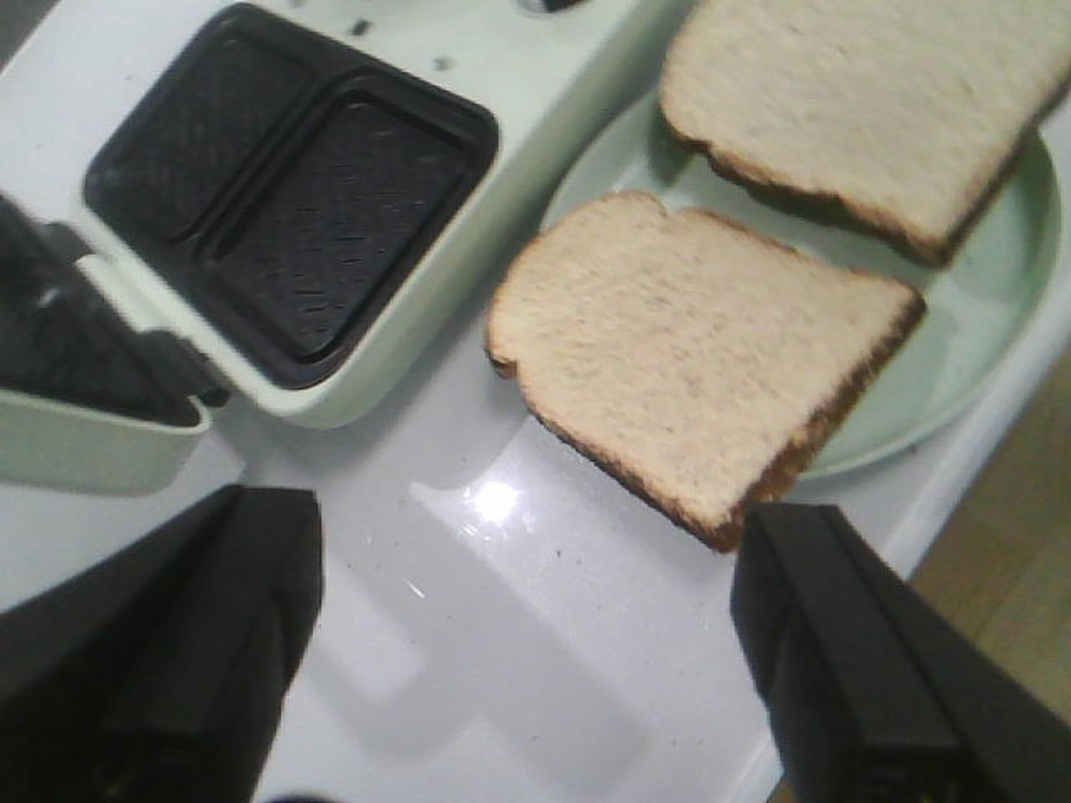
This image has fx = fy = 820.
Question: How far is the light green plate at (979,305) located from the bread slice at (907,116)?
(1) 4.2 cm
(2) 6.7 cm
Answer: 2

